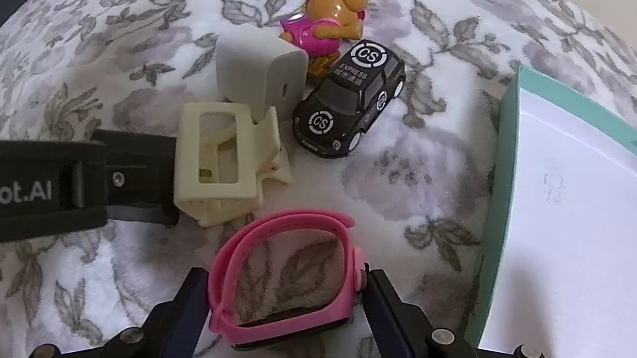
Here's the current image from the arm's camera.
Operator: In terms of the image's left and right, which way does the black toy car go to reach the pink watch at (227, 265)?
[A] right
[B] left
Robot: B
Operator: Hey, quick question: would the black toy car be too wide for the gripper if the fingers open to 1 centimeter?
[A] Yes
[B] No
Robot: A
Operator: To get the white charger cube at (262, 72) onto the pink watch, is the required image direction down or up?
[A] down
[B] up
Robot: A
Operator: Toward the black toy car at (330, 121), how far does the white charger cube at (262, 72) need to go in each camera direction: left/right, up/down, forward/back?
[A] 3.1 centimeters right; 2.0 centimeters up; 0.9 centimeters forward
[B] 3.1 centimeters left; 2.0 centimeters up; 0.9 centimeters forward
[C] 3.1 centimeters right; 2.0 centimeters down; 0.9 centimeters forward
[D] 3.1 centimeters left; 2.0 centimeters down; 0.9 centimeters forward
Robot: C
